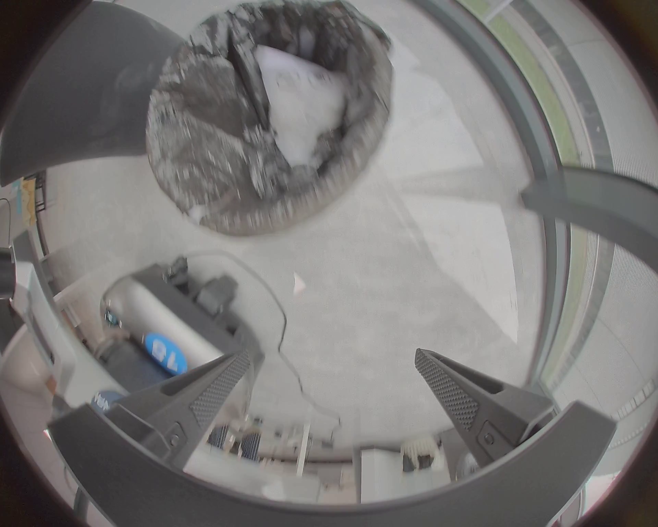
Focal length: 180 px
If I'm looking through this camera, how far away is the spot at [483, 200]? 31.1 cm
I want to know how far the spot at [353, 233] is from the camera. 38.5 cm
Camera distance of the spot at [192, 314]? 29.0 cm
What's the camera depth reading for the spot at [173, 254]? 43.8 cm
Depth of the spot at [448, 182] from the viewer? 31.2 cm
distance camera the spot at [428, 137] 28.3 cm
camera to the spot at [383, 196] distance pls 34.6 cm
